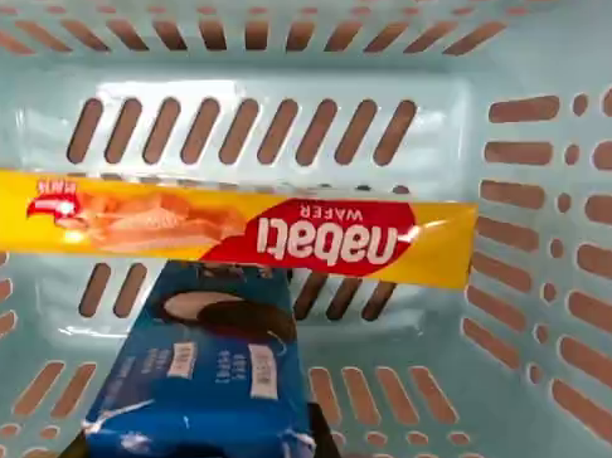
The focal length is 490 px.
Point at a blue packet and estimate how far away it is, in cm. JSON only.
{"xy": [204, 383], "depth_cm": 12.5}
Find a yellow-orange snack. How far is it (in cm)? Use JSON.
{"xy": [392, 239], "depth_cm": 18.8}
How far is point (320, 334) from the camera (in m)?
0.30
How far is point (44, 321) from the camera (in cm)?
29.9
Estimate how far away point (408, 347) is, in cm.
29.5
